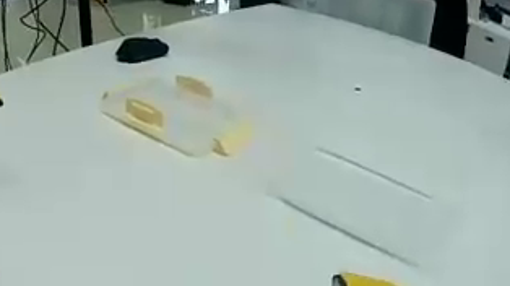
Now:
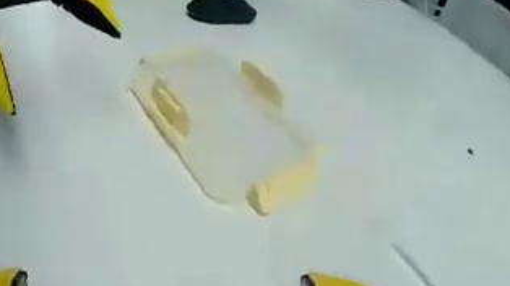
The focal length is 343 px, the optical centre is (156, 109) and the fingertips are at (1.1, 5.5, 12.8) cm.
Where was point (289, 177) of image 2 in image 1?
[236, 132]
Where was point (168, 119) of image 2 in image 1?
[144, 120]
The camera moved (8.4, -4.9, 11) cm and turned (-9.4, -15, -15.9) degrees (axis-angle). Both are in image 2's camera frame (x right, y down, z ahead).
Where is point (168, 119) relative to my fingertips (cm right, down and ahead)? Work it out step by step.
Match in image 1: (144, 120)
Lens distortion: small
With the camera's turn undone = (144, 120) rotated by (9.4, 15, 15.9) degrees = (240, 72)
Parallax in x = 240 - 168 = 72 px
Pixels from centre = 240 - 156 = 84 px
Depth = (focal length * move right - pixels from centre * move ahead) / parallax = (343 * 8.4 - 84 * 11) / 72 = (2881.2 - 924) / 72 = 1957.2 / 72 = 27.2 cm
Right of the camera = (x - centre x) * depth / focal length = (168 - 156) * 27.2 / 343 = 1.0 cm
Down from the camera = (y - centre y) * depth / focal length = (119 - 109) * 27.2 / 343 = 0.8 cm
From the fingertips = (right, down, depth) - fingertips = (1.0, 0.8, 27.2) - (1.1, 5.5, 12.8) = (-0.1, -4.7, 14.4) cm
Between the fingers? no
